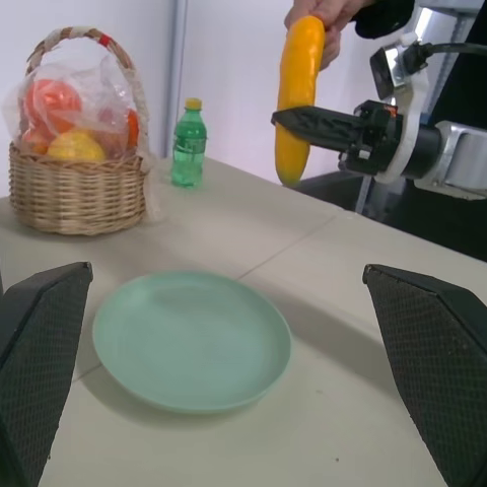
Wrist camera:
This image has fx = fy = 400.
> How long do you think the green bottle at pixel column 190, row 145 is? Answer in millimetres. Leave out the unit.
157
> How wide should I open the fingers to get around the green bottle at pixel column 190, row 145? Answer in millimetres. Leave out the unit.
54
